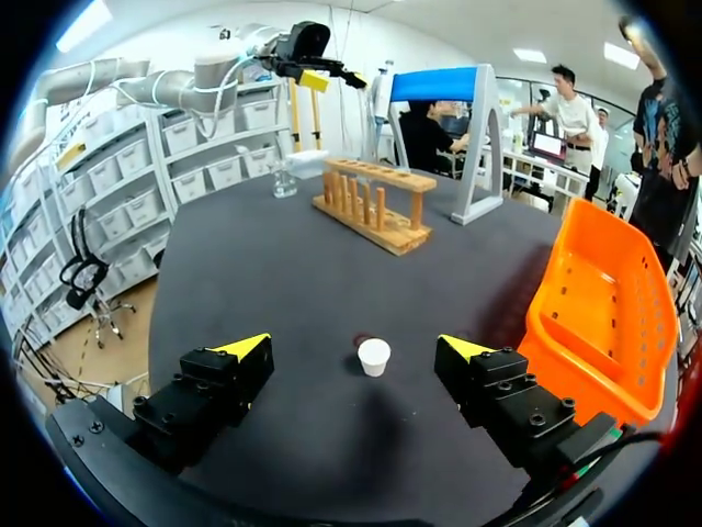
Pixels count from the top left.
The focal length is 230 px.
The surface at column 241, row 156 and the surface at column 446, row 404: which one is nearer to the camera?
The surface at column 446, row 404.
Order the surface at column 337, row 369 and the surface at column 377, row 125 by distance to the camera: which is closest?
The surface at column 337, row 369.
does the surface at column 248, row 311 exceed 90 millimeters in distance from the camera
Yes.
